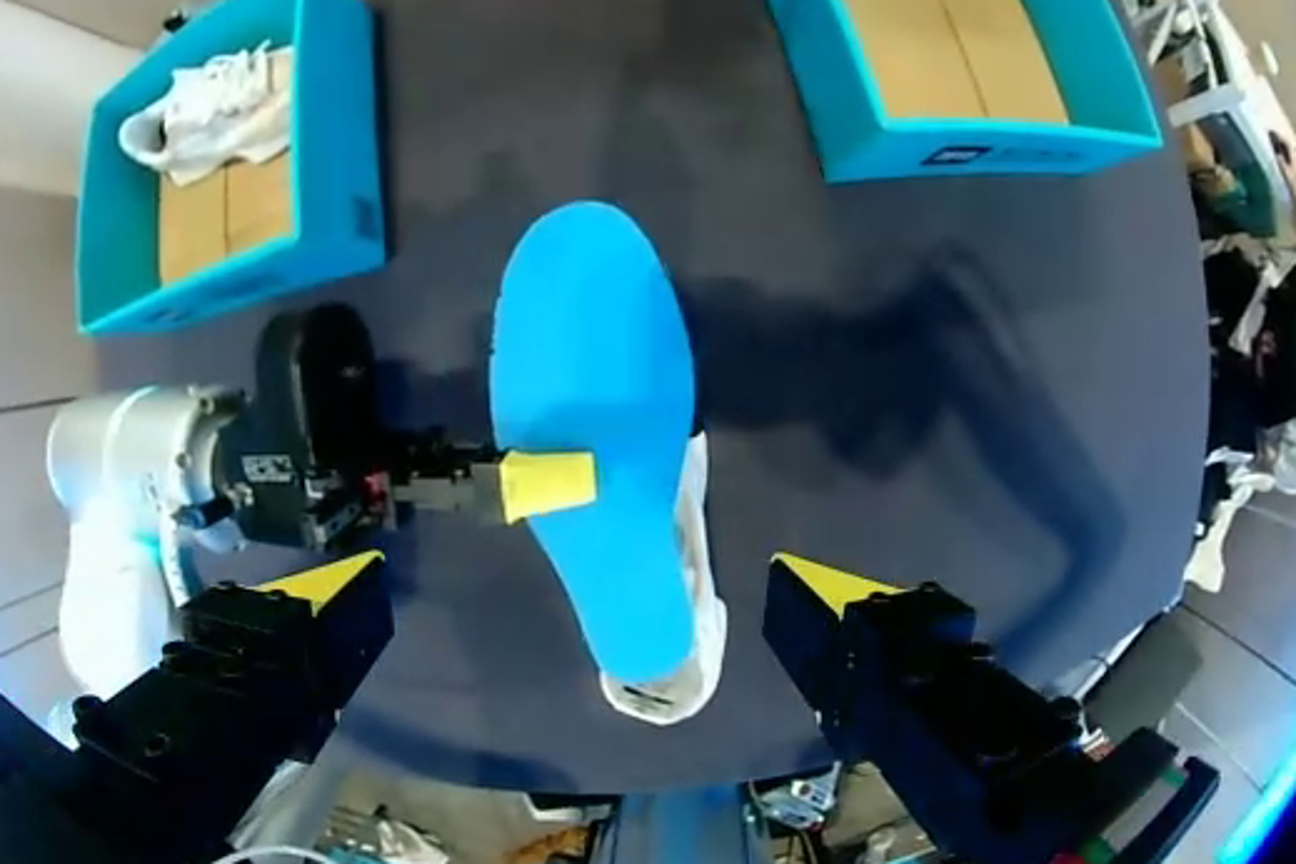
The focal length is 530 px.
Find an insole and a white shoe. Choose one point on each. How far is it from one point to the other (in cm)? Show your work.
Insole: at (590, 363), depth: about 21.9 cm
White shoe: at (225, 108), depth: about 38.9 cm
Gap in the image plane: about 44.2 cm
Depth gap = 38.9 - 21.9 = 17.0 cm
Total distance = sqrt(gap in the image plane^2 + depth gap^2) = sqrt(44.2^2 + 17.0^2) = 47.4 cm
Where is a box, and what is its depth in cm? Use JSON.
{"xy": [870, 143], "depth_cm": 30.1}
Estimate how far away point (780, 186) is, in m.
0.416
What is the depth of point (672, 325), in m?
0.220
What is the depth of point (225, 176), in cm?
49.1
